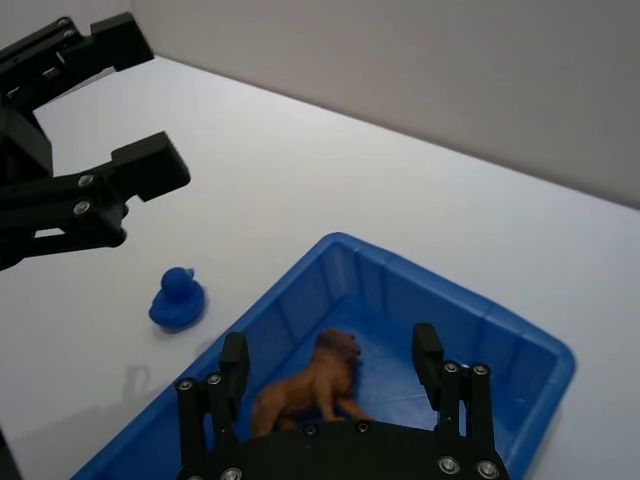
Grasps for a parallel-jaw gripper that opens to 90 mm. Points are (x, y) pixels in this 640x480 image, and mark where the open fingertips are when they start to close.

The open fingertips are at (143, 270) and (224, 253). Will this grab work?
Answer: No

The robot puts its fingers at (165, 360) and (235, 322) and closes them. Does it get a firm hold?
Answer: No

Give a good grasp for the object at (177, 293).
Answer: [[147, 308], [211, 296]]

